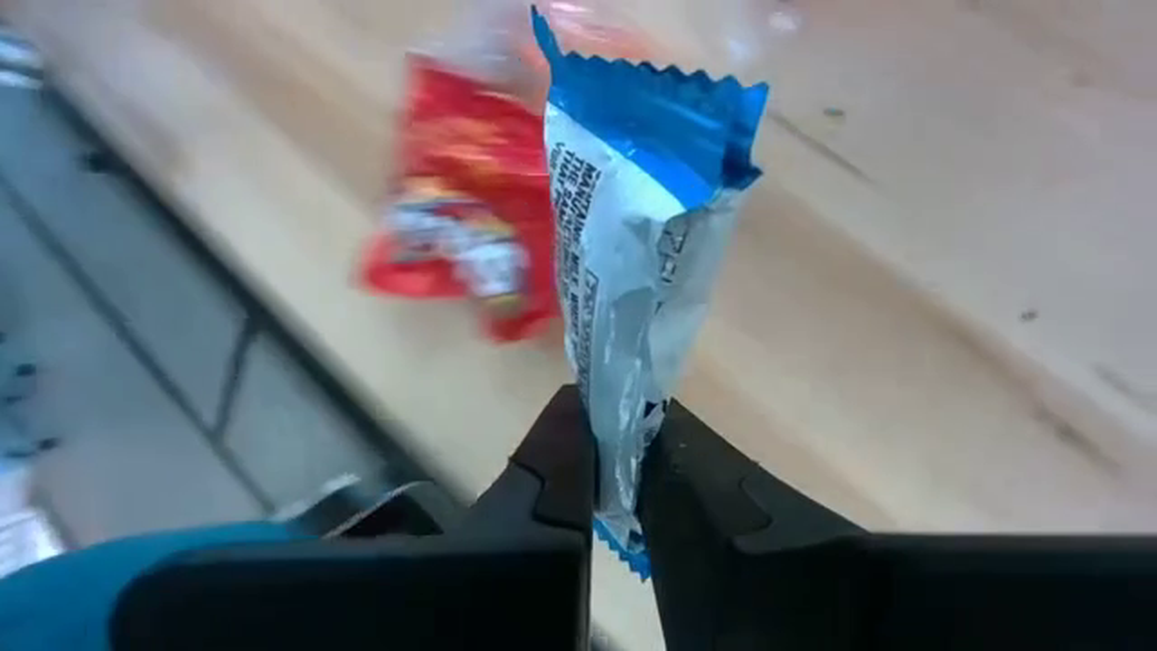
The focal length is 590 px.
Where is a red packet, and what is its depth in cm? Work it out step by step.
Position in the image: (463, 237)
Edges: (458, 295), (504, 94)
Apparent span = √((504 − 458)² + (295 − 94)²) = 206 px
Actual span ≈ 5.6 cm
Depth = focal length × actual span / apparent span = 590 × 5.6 / 206 = 16.0 cm
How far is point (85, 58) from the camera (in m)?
0.265
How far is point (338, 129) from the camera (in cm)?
19.2
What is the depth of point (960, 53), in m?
0.106
